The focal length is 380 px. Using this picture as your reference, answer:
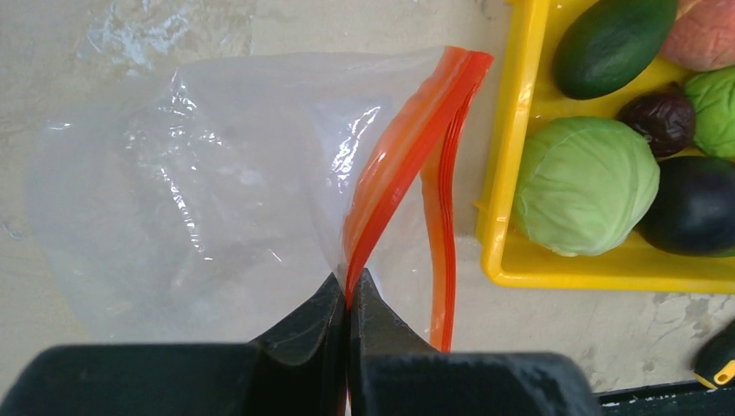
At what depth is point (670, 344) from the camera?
0.378 metres

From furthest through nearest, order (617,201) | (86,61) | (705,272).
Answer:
1. (705,272)
2. (86,61)
3. (617,201)

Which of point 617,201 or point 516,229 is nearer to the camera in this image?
point 617,201

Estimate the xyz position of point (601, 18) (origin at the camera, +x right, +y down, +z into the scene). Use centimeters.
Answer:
(14.8, -12.3, 23.9)

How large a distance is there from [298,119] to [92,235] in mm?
185

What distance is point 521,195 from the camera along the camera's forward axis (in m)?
0.256

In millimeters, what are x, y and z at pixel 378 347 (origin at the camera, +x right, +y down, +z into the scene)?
(1, 12, 33)

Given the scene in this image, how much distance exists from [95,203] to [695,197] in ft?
1.443

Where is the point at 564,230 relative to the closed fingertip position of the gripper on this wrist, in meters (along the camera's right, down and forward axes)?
(0.134, -0.010, 0.096)

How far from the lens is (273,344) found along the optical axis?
7.4 centimetres

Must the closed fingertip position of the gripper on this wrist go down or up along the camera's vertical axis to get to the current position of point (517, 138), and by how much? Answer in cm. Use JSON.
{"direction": "up", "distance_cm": 7.0}

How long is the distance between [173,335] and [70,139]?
174 millimetres

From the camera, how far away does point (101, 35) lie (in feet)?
0.832

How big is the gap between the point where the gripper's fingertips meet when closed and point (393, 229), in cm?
16.8

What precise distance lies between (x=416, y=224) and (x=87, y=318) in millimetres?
284

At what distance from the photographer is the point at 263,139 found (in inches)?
11.18

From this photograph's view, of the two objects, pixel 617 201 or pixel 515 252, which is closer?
pixel 617 201

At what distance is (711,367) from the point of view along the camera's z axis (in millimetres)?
365

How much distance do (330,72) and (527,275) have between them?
8.08 inches

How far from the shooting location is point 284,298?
320 mm

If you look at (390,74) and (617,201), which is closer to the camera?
(617,201)

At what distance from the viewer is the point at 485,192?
0.990 feet

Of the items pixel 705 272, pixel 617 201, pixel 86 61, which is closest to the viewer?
pixel 617 201

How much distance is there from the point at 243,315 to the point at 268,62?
207mm

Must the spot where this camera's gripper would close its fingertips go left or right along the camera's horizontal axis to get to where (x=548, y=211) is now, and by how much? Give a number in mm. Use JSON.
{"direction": "right", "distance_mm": 123}

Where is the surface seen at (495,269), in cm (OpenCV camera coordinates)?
(8.7, 4.3, 26.3)

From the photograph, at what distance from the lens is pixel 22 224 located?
28.1cm
